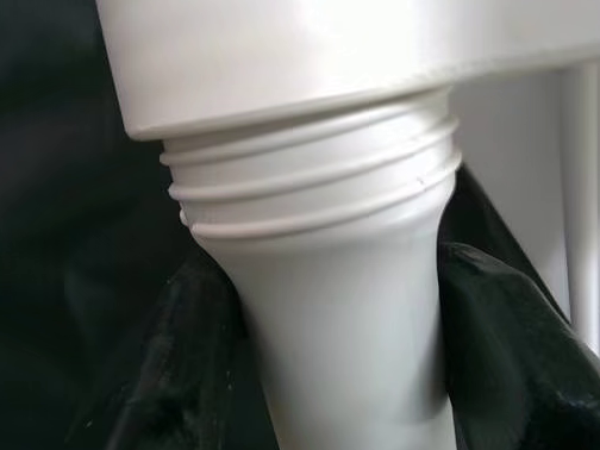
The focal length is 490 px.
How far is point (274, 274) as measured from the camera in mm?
69

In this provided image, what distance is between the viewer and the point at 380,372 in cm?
7.5

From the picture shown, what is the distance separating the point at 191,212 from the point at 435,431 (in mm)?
55

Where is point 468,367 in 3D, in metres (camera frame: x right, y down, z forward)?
(0.025, 0.021, 0.072)

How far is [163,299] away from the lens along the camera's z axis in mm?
71

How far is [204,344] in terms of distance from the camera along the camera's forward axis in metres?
0.065

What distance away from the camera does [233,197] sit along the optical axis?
64mm

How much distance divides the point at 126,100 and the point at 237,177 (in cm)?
2.0

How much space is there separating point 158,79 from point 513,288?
0.056 meters

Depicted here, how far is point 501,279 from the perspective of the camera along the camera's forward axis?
2.79 inches

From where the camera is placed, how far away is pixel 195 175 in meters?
0.066

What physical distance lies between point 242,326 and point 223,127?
0.037 meters

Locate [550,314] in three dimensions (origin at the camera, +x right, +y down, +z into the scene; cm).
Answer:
(3.4, 1.2, 6.5)

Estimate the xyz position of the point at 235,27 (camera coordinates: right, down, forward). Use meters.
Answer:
(-0.008, -0.024, 0.057)

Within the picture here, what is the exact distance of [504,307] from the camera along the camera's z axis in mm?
67

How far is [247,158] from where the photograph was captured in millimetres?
62

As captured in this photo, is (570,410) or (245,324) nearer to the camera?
(570,410)
